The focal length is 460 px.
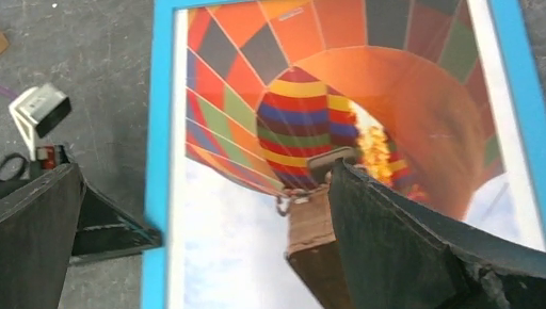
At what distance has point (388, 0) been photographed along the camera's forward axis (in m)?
0.466

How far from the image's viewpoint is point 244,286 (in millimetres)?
419

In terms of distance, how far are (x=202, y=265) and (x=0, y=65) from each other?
401 mm

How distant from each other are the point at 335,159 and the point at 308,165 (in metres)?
0.025

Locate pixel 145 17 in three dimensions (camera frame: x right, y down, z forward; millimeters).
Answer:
(-155, -167, 537)

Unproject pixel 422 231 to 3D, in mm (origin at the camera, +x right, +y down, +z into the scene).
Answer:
(28, 14, 94)

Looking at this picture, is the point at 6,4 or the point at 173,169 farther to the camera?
the point at 6,4

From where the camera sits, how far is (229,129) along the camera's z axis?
1.514 ft

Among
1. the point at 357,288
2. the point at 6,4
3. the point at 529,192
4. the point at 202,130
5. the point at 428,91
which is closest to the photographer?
the point at 357,288

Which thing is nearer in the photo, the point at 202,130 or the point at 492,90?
the point at 492,90

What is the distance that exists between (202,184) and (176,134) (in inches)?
2.43

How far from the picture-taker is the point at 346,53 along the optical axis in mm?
460

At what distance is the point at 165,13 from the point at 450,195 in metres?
0.350

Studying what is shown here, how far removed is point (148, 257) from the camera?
441 millimetres

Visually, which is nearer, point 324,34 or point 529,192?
point 529,192

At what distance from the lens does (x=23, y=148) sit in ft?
1.740

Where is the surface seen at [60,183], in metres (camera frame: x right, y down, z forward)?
(-0.058, 0.008, 0.119)

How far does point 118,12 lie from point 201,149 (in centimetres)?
22.9

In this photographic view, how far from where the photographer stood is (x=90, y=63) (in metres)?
0.538

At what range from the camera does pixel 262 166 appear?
44.5 centimetres

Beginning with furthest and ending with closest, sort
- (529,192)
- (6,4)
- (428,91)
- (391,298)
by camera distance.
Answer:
(6,4) > (428,91) > (529,192) > (391,298)

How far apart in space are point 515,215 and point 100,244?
0.335m

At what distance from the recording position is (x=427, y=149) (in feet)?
1.385
